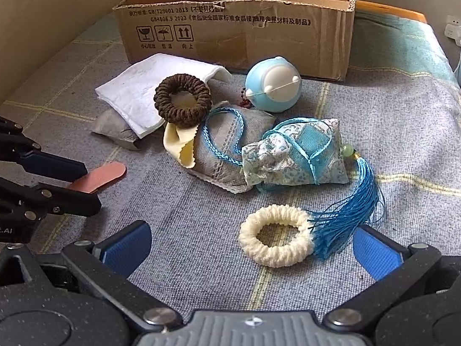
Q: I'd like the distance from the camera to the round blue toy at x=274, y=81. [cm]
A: 24.1
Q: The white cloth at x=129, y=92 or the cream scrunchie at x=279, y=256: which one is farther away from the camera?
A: white cloth
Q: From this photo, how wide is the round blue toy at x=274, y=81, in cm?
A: 4.5
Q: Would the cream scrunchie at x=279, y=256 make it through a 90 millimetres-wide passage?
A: yes
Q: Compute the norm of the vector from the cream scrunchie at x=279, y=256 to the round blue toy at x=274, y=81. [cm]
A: 13.6
